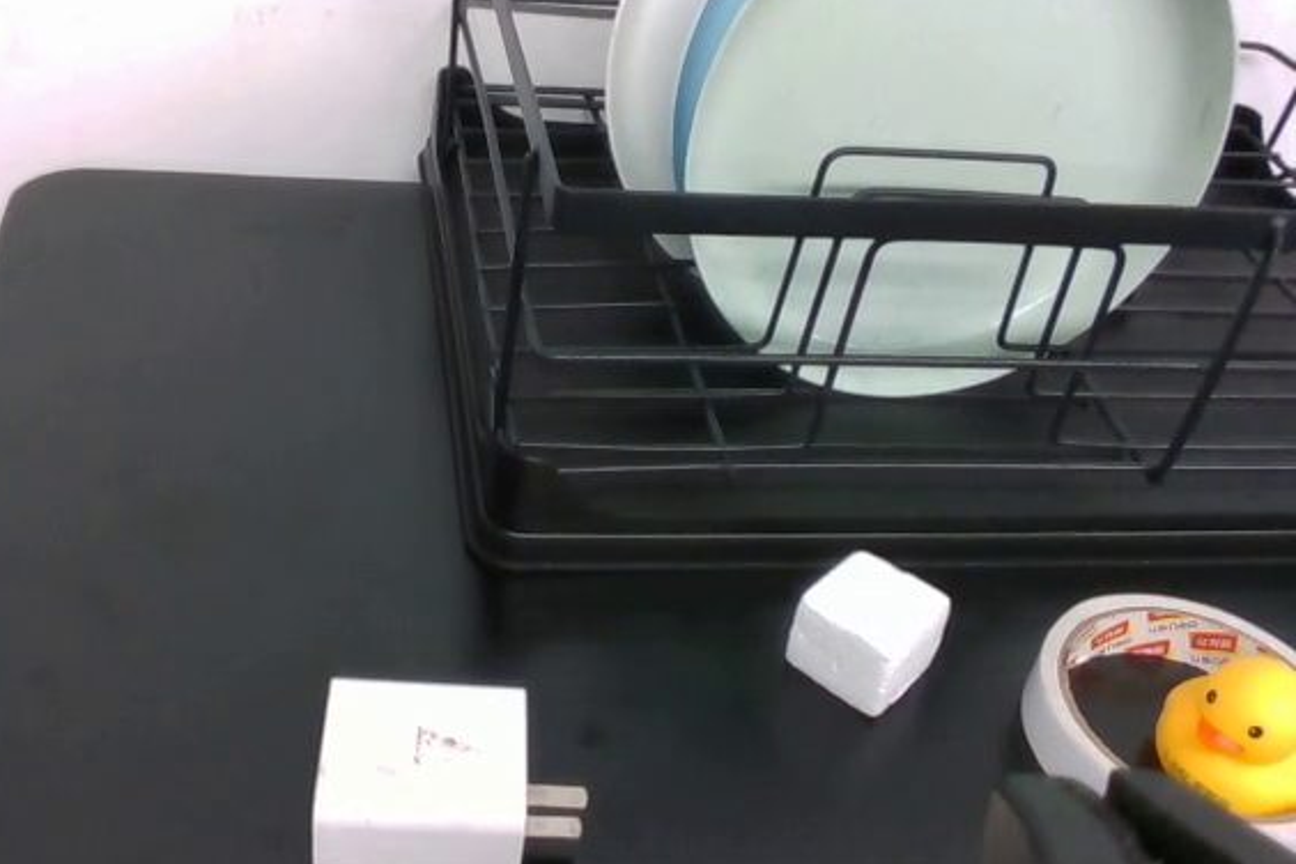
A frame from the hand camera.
Q: I'm curious how wide the white cube at pixel [869, 626] is.
A: ~44 mm
Q: For the white plug adapter at pixel [426, 793] and the white cube at pixel [869, 626], whose distance to the camera is larger?
A: the white cube
